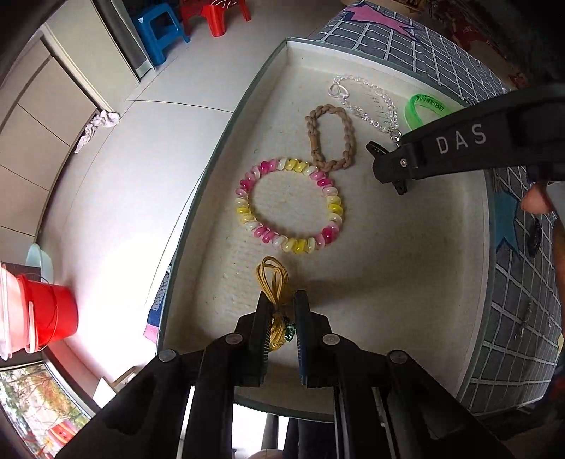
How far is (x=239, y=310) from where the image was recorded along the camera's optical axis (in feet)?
0.427

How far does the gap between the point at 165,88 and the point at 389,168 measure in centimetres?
128.3

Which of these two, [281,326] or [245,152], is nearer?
[281,326]

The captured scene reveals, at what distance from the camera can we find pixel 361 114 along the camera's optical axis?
0.518 feet

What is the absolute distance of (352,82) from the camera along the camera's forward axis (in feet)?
0.549

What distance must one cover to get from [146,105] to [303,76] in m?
1.151

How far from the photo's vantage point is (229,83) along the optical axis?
0.840 m

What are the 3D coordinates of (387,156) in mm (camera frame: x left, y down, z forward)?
(-68, -56, 125)

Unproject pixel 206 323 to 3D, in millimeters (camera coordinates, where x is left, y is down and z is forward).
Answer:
(51, 53, 128)

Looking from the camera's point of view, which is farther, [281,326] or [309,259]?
[309,259]

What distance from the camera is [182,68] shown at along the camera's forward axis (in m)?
0.870

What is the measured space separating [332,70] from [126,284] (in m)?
0.910

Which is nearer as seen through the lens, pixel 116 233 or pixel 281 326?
pixel 281 326

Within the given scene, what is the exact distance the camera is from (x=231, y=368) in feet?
0.199

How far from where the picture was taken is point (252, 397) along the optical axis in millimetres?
98

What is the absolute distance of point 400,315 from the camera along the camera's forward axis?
13.0cm

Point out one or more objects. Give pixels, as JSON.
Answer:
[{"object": "looped yellow cord hair tie", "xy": [271, 278]}, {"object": "shallow tray", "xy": [219, 141]}, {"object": "red bucket", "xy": [49, 314]}]

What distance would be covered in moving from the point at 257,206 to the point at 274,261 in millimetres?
39
